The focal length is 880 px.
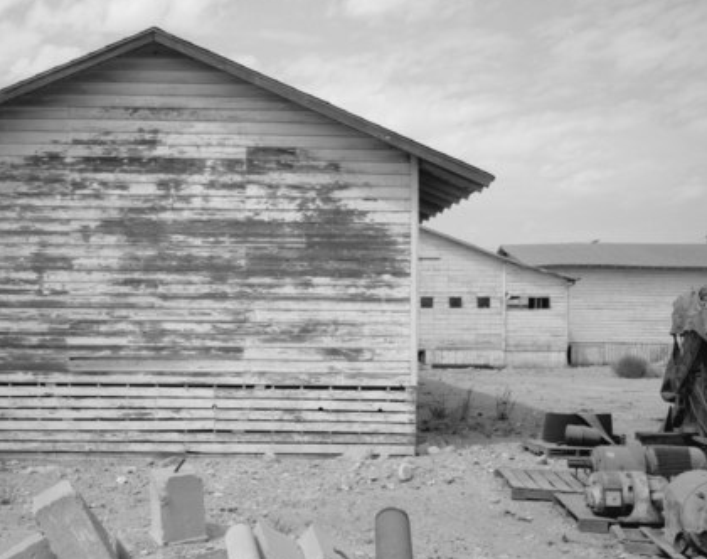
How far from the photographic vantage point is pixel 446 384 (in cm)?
2242

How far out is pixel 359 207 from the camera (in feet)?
37.8

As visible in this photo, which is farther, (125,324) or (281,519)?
(125,324)

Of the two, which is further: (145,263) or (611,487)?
(145,263)

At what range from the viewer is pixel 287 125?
11362 millimetres

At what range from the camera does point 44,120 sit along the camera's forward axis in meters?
11.0

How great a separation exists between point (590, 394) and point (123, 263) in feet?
43.9

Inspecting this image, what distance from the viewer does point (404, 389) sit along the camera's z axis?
462 inches

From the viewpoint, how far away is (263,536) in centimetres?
594

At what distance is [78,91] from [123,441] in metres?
4.54

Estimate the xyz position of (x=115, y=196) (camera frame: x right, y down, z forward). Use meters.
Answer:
(-3.06, -1.07, 11.09)

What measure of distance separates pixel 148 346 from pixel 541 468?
16.3ft

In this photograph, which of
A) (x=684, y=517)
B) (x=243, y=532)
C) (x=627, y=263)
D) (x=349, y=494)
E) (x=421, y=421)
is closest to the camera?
(x=243, y=532)

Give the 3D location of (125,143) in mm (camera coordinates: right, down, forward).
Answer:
(-2947, -1746, 11110)

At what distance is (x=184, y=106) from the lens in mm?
11175

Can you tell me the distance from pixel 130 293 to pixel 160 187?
1414 millimetres

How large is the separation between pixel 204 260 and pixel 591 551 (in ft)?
18.7

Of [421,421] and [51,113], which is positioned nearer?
[51,113]

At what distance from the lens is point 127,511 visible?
8.86 m

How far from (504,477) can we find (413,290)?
8.37ft

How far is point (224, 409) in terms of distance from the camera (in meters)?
11.4

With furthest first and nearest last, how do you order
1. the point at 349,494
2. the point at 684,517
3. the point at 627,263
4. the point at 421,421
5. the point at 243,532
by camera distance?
the point at 627,263
the point at 421,421
the point at 349,494
the point at 684,517
the point at 243,532

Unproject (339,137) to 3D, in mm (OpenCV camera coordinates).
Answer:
(-191, -1861, 11464)
